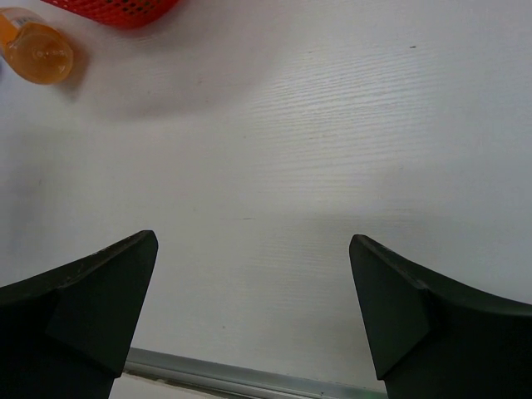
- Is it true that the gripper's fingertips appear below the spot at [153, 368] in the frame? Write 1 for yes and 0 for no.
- 0
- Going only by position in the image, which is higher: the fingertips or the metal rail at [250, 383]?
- The fingertips
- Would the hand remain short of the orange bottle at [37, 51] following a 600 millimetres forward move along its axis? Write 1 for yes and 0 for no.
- 0
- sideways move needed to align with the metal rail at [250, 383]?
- Left: 10 millimetres
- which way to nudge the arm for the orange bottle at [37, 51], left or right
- Left
